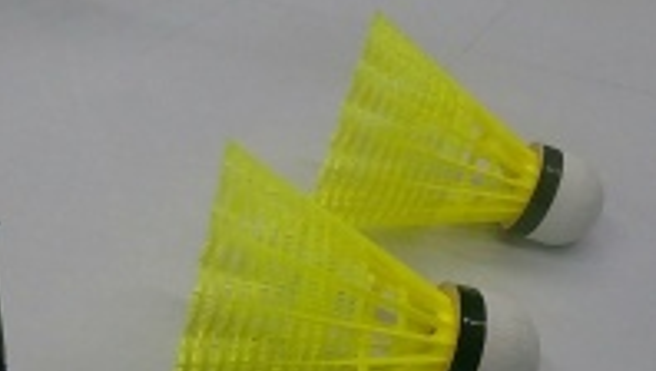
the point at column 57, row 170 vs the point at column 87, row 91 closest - the point at column 57, row 170
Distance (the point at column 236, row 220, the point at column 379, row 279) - 0.033 metres
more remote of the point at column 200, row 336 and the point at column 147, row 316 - the point at column 147, row 316
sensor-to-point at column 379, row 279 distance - 0.149 metres
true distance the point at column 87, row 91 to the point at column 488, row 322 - 0.194 metres
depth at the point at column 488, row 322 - 0.153 metres
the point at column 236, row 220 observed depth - 0.137 metres
